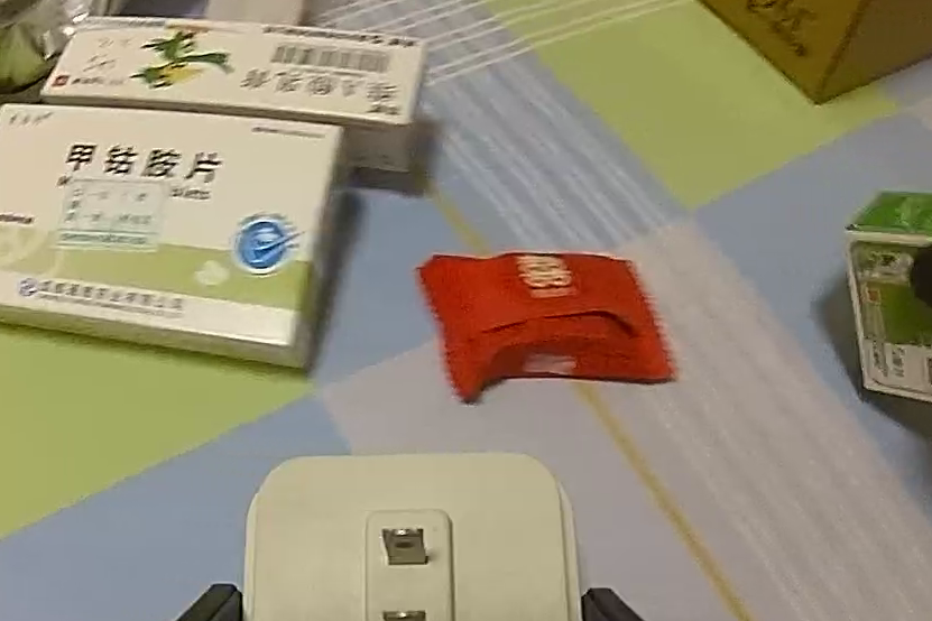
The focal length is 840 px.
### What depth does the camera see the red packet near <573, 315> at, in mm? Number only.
242

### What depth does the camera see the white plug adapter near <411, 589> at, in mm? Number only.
130

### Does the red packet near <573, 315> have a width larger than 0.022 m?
yes

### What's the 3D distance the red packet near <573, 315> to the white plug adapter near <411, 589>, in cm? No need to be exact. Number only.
13

